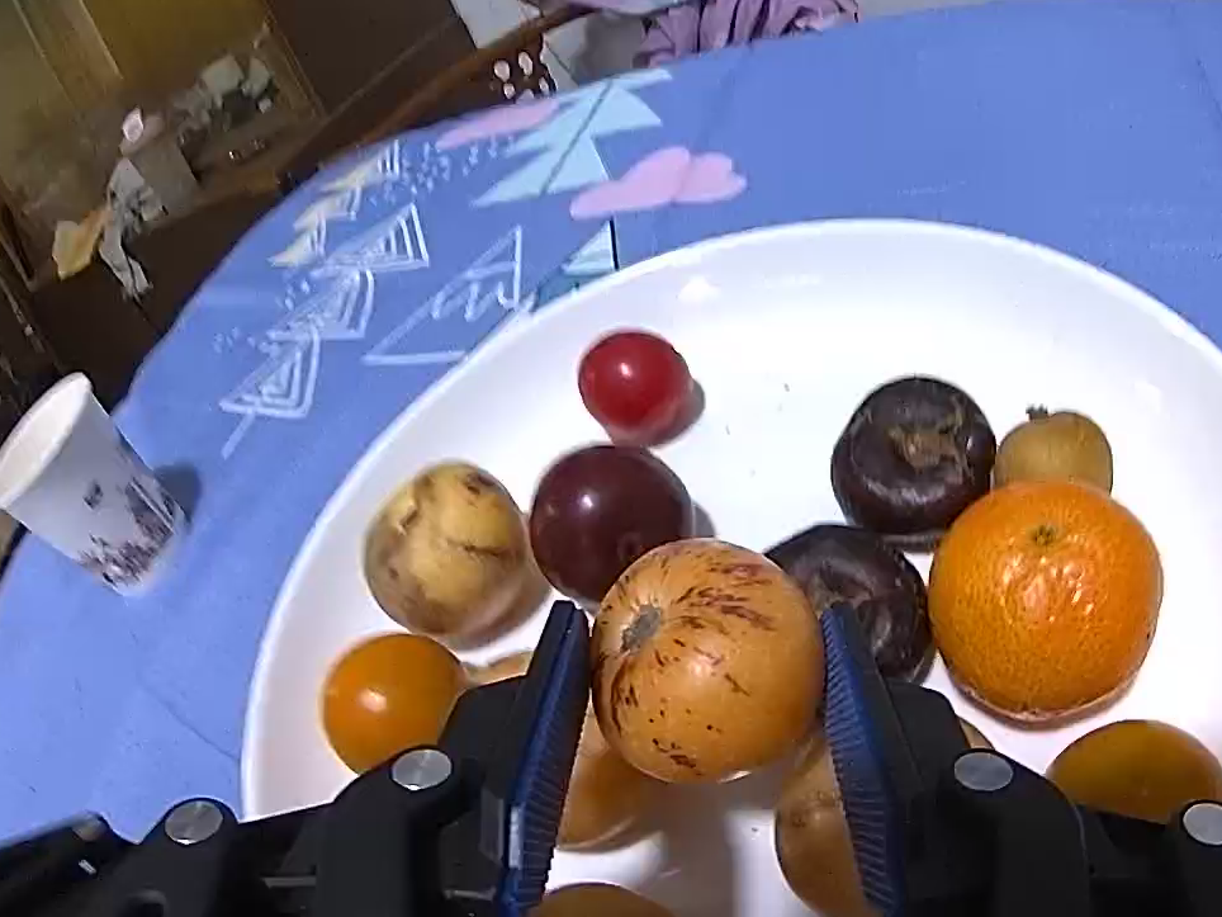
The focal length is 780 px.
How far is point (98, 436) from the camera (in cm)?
25.1
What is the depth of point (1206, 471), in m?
0.15
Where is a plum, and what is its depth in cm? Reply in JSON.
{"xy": [610, 520], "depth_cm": 17.5}
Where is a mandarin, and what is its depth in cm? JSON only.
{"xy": [1045, 599], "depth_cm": 12.5}
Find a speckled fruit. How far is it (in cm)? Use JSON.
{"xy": [709, 660], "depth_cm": 10.2}
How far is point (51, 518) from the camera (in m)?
0.24
